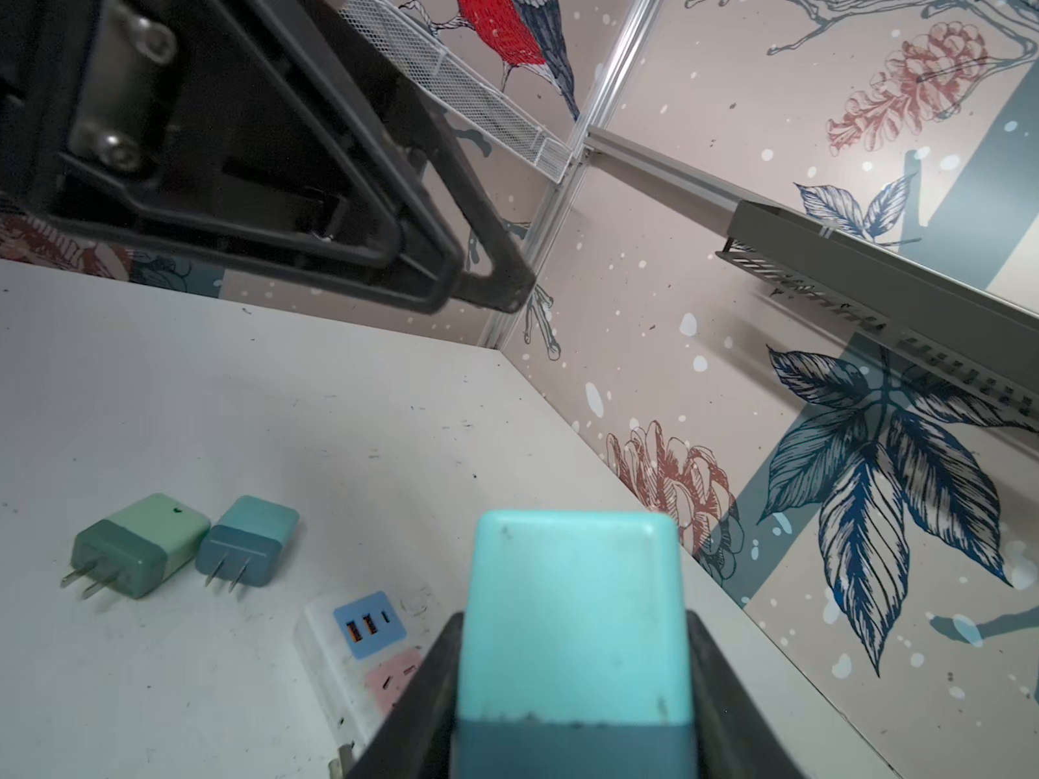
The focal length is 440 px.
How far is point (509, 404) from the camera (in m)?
0.701
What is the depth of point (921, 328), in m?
0.374
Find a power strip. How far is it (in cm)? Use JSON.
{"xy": [365, 634], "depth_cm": 26.3}
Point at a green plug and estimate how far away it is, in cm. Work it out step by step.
Location: (132, 550)
Edges: (111, 514), (155, 587)
Span in pixels = √((155 - 111)² + (587 - 514)²) = 85 px
Real span ≈ 4.6 cm
Distance from the camera = focal length · real span / span in pixels = 440 · 4.6 / 85 = 23.8 cm
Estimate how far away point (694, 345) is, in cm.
67.7
